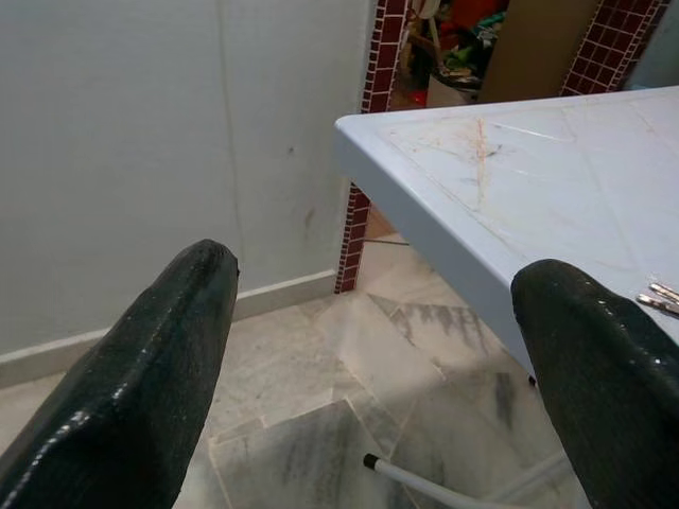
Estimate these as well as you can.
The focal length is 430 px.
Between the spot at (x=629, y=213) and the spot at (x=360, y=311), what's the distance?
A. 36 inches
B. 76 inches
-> A
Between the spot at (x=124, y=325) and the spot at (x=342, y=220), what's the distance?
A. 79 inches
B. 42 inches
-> B
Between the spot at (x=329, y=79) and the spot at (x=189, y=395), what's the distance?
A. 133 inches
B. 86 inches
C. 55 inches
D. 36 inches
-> D
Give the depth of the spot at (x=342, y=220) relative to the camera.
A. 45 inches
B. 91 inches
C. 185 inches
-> A
